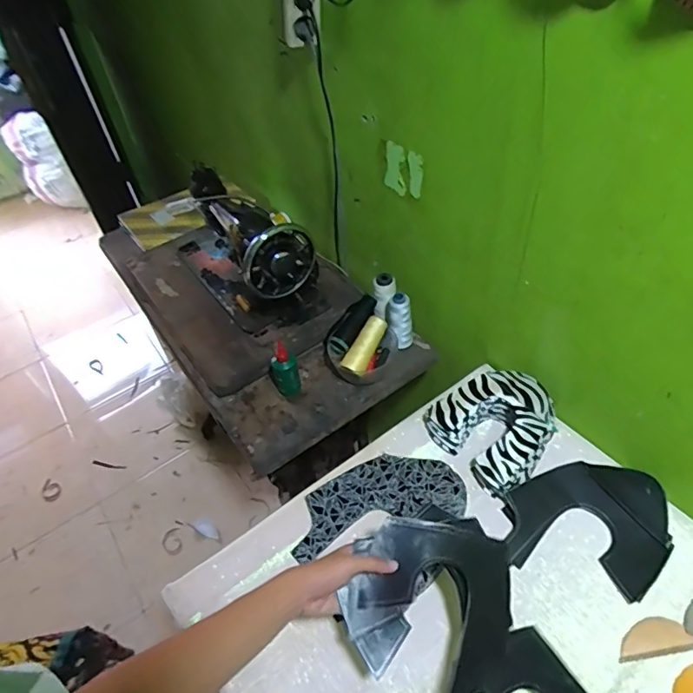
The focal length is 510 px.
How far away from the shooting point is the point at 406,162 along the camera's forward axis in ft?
2.666

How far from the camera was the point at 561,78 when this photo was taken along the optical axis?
529 millimetres

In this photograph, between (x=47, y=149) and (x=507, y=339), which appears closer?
(x=507, y=339)

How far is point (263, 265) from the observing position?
890 millimetres

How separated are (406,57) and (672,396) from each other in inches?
22.03

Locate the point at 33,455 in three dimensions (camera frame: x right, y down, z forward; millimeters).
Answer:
(-1046, 364, 1705)

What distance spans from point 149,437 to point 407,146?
1379 millimetres

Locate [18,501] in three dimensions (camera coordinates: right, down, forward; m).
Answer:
(-1.033, 0.488, 1.607)

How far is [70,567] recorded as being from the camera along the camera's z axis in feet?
4.776

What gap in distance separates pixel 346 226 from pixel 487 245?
1.248ft

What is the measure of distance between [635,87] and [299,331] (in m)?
0.659

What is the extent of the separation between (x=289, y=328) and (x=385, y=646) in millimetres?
595

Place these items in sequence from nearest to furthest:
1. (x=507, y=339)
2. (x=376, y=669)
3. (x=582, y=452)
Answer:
(x=376, y=669)
(x=582, y=452)
(x=507, y=339)

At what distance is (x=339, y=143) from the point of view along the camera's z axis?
0.928 m

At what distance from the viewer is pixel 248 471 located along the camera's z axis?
1609mm

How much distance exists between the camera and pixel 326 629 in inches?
24.99

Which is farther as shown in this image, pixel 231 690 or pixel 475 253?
pixel 475 253

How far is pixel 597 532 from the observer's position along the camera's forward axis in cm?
68.2

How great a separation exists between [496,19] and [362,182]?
0.427 meters

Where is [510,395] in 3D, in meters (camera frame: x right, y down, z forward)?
(0.247, 0.074, 0.770)

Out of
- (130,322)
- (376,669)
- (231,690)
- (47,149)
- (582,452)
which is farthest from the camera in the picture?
(47,149)

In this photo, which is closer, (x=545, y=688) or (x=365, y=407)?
(x=545, y=688)

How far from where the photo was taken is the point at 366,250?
106.5 centimetres
